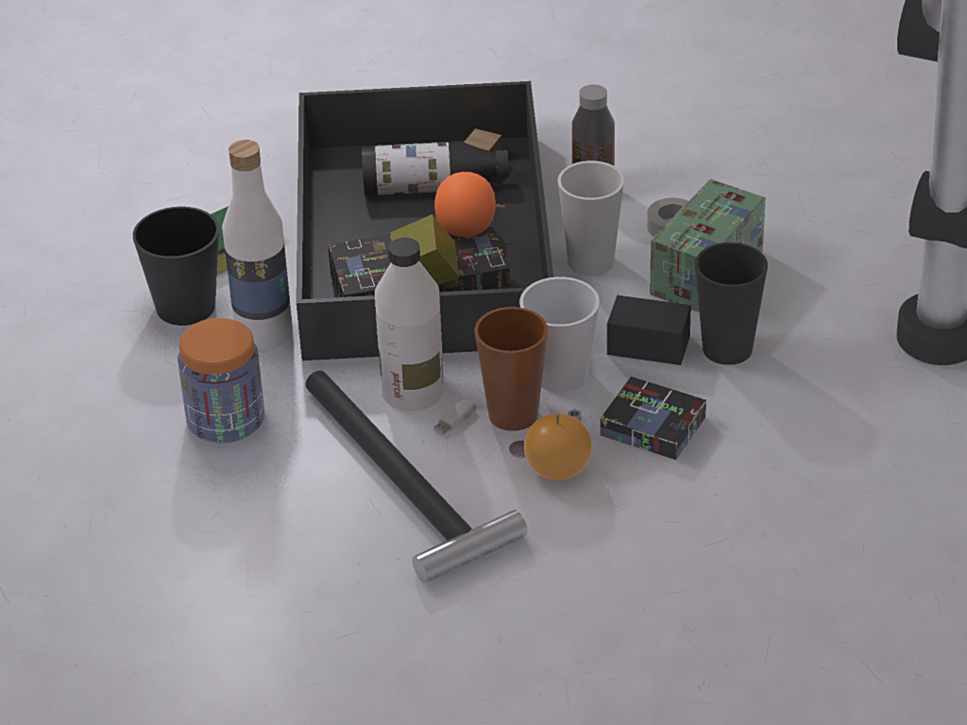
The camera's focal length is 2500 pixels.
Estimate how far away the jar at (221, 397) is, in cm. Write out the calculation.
Real span ≈ 12.2 cm
Edge pixels: (213, 318), (227, 442)
Span in pixels = √((227 − 213)² + (442 − 318)²) = 125 px
Depth = focal length × real span ÷ span in pixels = 2500 × 12.2 ÷ 125 = 244.0 cm
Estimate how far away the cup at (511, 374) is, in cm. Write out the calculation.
Real span ≈ 12.2 cm
Edge pixels: (511, 307), (511, 430)
Span in pixels = 430 − 307 = 123 px
Depth = focal length × real span ÷ span in pixels = 2500 × 12.2 ÷ 123 = 248.0 cm
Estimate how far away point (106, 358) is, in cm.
256.1
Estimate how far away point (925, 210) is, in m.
2.416
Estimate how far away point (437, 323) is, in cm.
243.6
